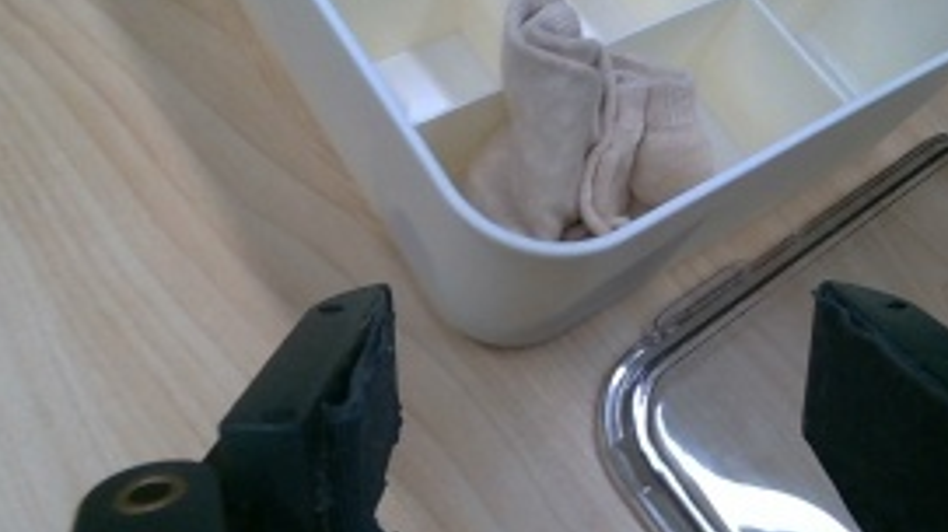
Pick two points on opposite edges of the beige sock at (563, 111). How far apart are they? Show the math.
Physical span ≈ 2.3 cm
Edge pixels: (504, 98), (600, 120)
Span in the image = √((600 - 504)² + (120 - 98)²) = 98 px
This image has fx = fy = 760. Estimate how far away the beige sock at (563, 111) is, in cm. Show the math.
Distance from the camera = focal length × physical span / span in the image = 760 × 2.3 / 98 = 17.8 cm
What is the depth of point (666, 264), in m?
0.227
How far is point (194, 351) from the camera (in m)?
0.207
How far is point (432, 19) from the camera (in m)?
0.250
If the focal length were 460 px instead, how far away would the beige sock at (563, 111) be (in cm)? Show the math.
Distance from the camera = focal length × physical span / span in the image = 460 × 2.3 / 98 = 10.8 cm
